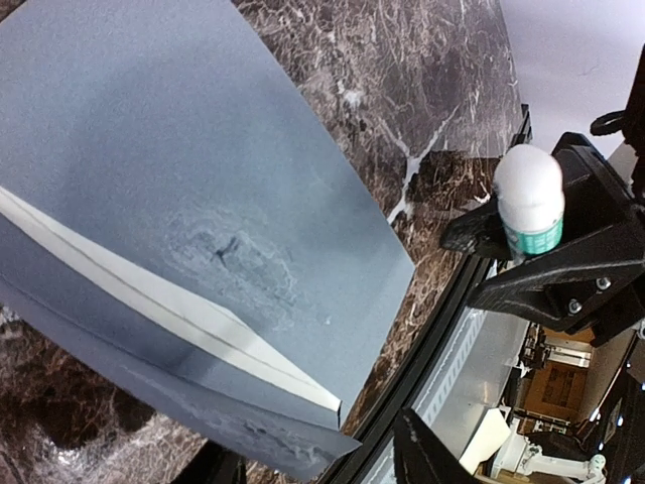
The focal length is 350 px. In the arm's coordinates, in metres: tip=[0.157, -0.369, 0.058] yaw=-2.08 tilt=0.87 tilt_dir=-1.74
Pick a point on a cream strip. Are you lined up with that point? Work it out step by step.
Cream strip: pixel (200, 322)
Going straight down, the gripper lands at: (237, 377)
Offset right in the picture: about -0.011 m
Offset up in the picture: about 0.026 m
Picture right, in the arm's axes = (cos(yaw), sin(yaw)) = (cos(-2.08), sin(-2.08)) = (-0.487, -0.873)
Picture up, in the arm's axes = (-sin(yaw), cos(yaw)) = (0.873, -0.487)
Move = offset right * picture right + offset up * picture up = -0.011 * (-0.487, -0.873) + 0.026 * (0.873, -0.487) = (0.028, -0.003) m
New position = tip + move = (0.157, -0.369) + (0.028, -0.003) = (0.185, -0.372) m
Distance to move = sqrt(0.028^2 + (-0.003)^2) = 0.028 m
Lined up (within 0.02 m)? 0.028 >= 0.02, so no
